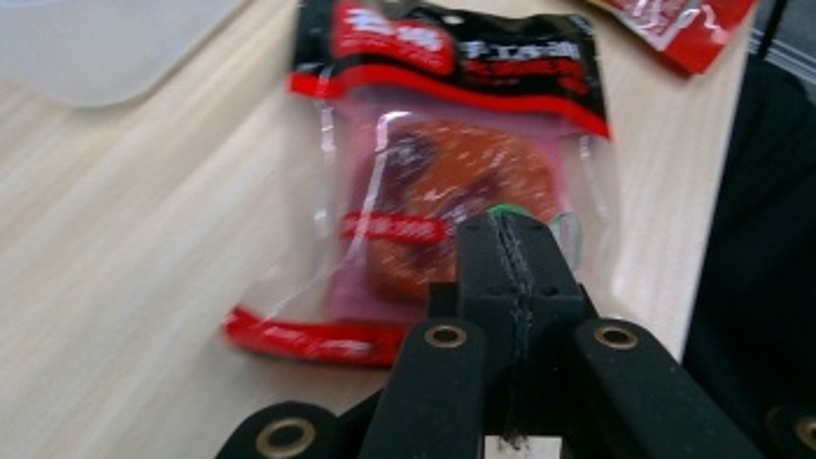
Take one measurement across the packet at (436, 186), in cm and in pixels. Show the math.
Actual size ~ 10.1 cm
Edge pixels: (322, 168), (611, 216)
Size in the image = sqrt((611 - 322)**2 + (216 - 168)**2) = 293 px
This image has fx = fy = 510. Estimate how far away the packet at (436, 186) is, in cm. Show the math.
Depth = focal length * actual size / size in the image = 510 * 10.1 / 293 = 17.6 cm
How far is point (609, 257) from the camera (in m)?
0.171
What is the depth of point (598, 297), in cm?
16.4
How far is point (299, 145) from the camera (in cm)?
17.0
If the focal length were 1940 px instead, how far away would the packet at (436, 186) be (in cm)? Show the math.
Depth = focal length * actual size / size in the image = 1940 * 10.1 / 293 = 66.9 cm
